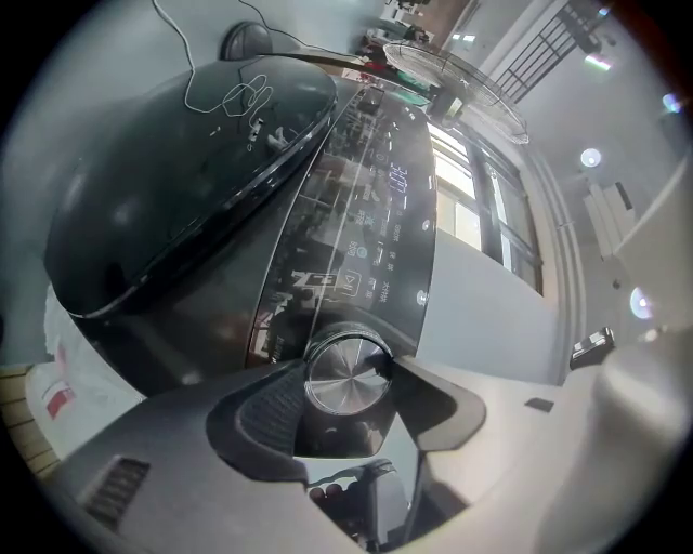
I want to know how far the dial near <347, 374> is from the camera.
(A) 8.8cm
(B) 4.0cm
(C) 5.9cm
A
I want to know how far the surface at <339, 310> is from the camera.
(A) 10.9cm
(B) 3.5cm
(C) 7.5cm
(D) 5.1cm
A
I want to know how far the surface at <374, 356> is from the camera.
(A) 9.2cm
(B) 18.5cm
A
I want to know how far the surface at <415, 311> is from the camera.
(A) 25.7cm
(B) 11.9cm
B
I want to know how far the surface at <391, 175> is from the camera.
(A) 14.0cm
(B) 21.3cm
A
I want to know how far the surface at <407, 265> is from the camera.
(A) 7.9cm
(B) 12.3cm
B
